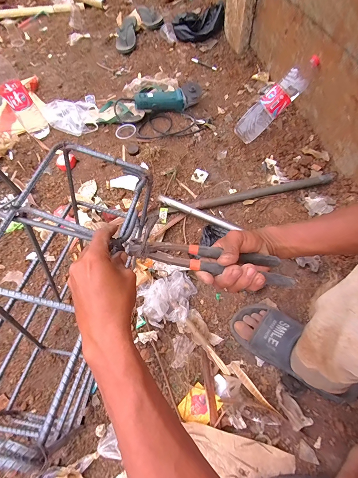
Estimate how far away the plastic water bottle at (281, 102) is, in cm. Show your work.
Edges: (238, 137), (318, 57)
True size: about 39.0 cm
Apparent size = sqrt((318 - 238)^2 + (137 - 57)^2) = 113 px
Focal length: about 250 px
Distance = focal length * true size / apparent size = 250 * 39.0 / 113 = 86.3 cm
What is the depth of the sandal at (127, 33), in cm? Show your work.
Edges: (127, 16), (126, 54)
True size: about 19.9 cm
Apparent size = sqrt((127 - 126)^2 + (54 - 16)^2) = 38 px
Distance = focal length * true size / apparent size = 250 * 19.9 / 38 = 130.9 cm
